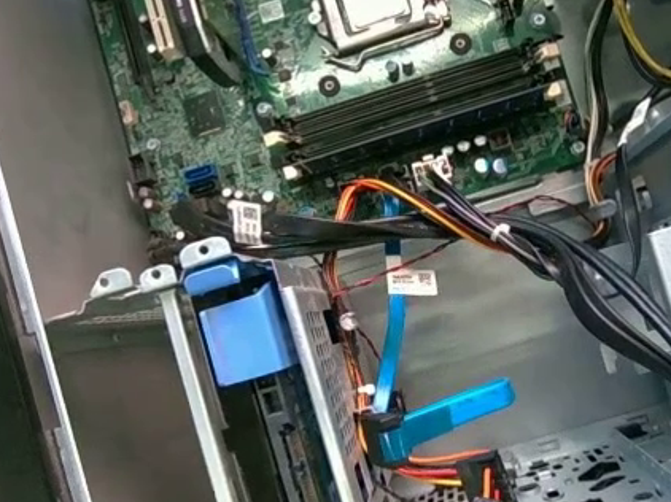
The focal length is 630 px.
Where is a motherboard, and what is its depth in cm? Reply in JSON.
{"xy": [294, 53], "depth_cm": 34.8}
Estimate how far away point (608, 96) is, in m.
0.34
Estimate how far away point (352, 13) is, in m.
0.34
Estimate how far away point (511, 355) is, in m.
0.35
